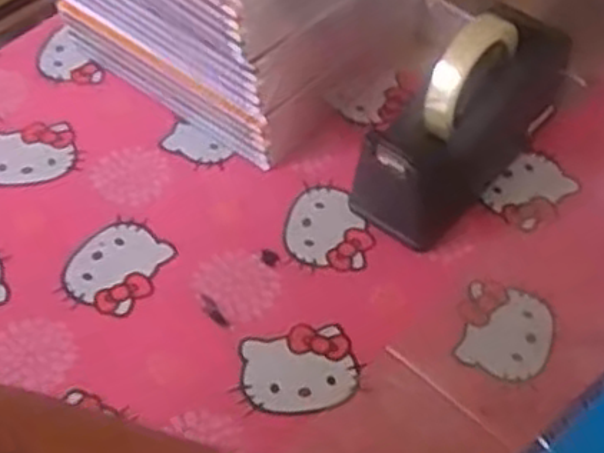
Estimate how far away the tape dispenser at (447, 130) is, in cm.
70.4
